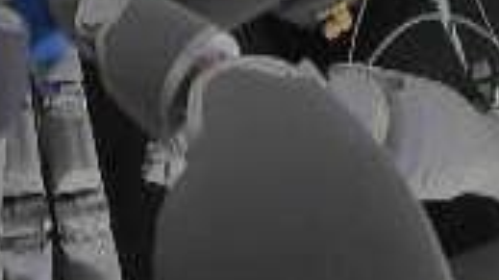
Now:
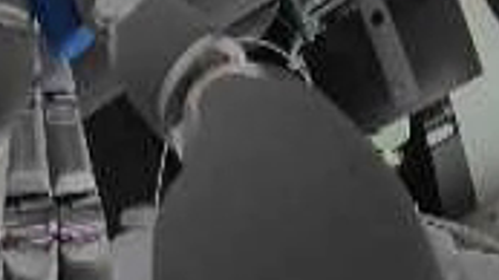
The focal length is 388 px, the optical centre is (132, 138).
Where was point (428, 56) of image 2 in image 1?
out of view
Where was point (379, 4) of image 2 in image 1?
out of view
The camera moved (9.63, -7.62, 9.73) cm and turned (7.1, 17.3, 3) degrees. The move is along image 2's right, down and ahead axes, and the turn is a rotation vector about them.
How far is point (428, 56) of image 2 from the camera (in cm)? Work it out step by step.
In image 1: out of view, so can't triangulate
Depth ≈ 86.9 cm
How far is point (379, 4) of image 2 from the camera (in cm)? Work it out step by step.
In image 1: out of view, so can't triangulate
Depth ≈ 92.2 cm
